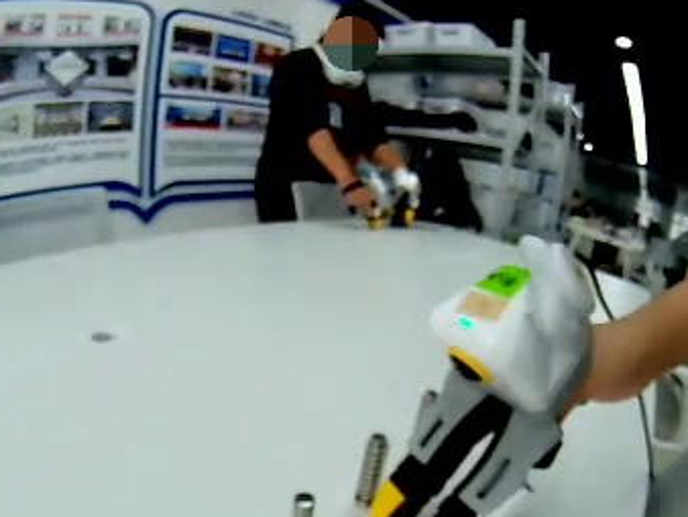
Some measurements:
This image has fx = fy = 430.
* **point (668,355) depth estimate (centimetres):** 20.9
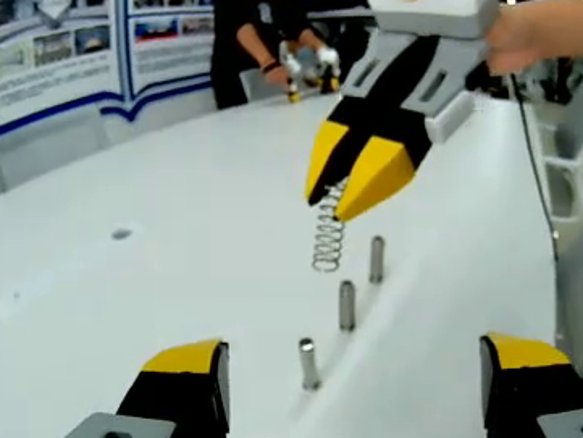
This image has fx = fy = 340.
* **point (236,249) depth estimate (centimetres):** 46.4
